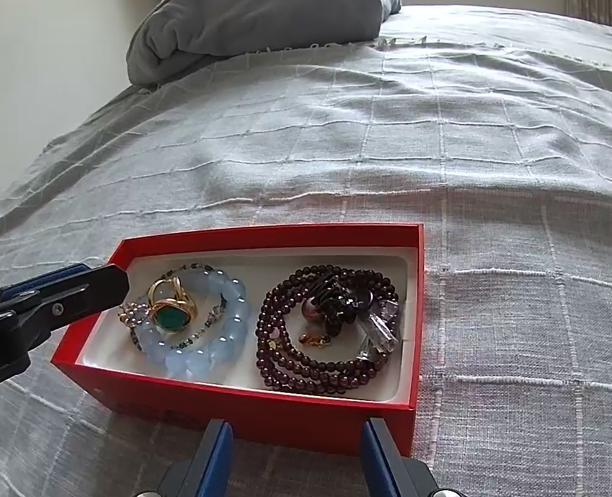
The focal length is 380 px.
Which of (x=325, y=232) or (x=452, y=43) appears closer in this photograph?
(x=325, y=232)

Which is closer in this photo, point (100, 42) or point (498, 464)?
point (498, 464)

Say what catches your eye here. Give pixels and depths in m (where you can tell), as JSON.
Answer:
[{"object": "red tray", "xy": [271, 233], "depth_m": 0.195}, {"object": "limp garnet bead strand", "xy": [327, 339]}, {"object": "gold ring", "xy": [170, 309]}]

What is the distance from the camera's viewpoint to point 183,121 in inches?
21.73

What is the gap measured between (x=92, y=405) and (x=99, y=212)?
267mm

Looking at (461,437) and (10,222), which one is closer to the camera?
(461,437)

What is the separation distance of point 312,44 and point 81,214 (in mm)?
553

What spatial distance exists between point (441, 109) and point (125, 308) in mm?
348

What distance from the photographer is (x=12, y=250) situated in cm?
42.8

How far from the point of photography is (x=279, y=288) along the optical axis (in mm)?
181

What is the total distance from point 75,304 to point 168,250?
0.09m

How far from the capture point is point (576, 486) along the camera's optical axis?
0.11m

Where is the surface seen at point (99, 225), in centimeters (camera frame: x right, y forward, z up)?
(-22.5, 37.9, 3.5)

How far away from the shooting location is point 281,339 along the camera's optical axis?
161 millimetres

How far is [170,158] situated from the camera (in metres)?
0.45

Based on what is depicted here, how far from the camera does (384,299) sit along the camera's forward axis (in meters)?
0.16

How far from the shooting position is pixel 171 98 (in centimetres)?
66.7

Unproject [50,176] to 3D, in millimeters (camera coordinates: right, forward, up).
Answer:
(-446, 566, 154)
